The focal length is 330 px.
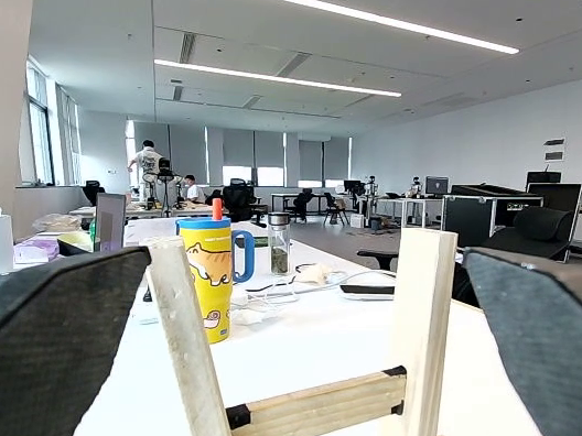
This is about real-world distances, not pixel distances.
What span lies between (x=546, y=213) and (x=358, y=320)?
124.1cm

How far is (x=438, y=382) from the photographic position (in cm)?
20.0

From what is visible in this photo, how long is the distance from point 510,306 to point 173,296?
13.1cm

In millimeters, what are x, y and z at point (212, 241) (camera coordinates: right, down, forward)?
(-125, 38, 534)

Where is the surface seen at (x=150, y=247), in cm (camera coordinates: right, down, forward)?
(-6.3, 1.3, 15.1)

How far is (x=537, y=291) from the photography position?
6.0 centimetres

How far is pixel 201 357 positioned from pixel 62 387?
10.1cm

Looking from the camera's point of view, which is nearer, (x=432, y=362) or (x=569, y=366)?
(x=569, y=366)

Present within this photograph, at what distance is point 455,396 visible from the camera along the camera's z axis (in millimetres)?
393

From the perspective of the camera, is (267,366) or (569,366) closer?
(569,366)

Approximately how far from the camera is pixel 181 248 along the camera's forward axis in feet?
0.51

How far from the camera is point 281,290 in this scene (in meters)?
0.82

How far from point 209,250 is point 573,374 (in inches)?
20.23

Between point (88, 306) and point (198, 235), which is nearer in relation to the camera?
point (88, 306)

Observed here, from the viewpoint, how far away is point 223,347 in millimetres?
535

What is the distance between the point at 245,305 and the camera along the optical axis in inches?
27.73

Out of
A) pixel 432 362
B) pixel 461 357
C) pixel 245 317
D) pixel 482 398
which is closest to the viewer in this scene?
pixel 432 362

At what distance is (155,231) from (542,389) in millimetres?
1396

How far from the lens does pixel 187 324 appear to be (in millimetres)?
152

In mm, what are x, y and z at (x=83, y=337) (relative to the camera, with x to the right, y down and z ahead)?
(-40, 23, 64)

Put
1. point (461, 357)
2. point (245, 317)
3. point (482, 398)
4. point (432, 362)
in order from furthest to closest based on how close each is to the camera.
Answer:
point (245, 317), point (461, 357), point (482, 398), point (432, 362)

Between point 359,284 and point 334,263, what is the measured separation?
274mm

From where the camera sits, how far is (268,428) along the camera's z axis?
0.569 feet
